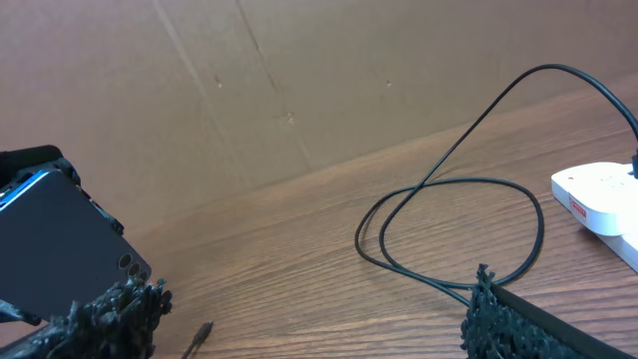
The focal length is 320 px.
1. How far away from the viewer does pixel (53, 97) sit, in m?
0.666 meters.
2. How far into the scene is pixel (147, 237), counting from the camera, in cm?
70.5 centimeters.
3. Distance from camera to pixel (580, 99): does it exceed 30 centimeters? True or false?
True.
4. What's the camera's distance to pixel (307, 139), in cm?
63.6 centimeters.
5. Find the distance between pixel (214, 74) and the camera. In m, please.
0.604 meters.
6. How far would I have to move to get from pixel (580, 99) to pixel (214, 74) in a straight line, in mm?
613 millimeters.
